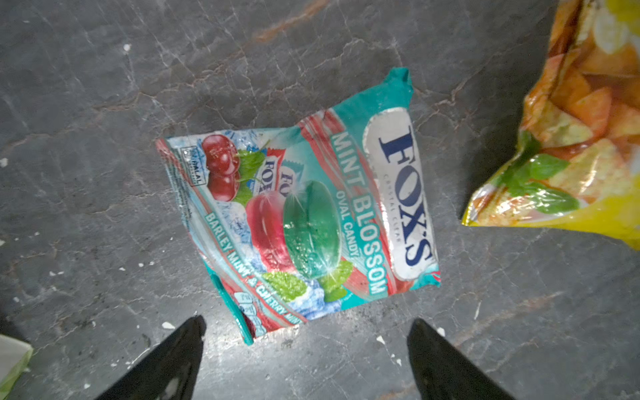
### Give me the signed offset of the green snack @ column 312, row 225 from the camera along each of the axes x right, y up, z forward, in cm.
0.3, -1.2, 11.6

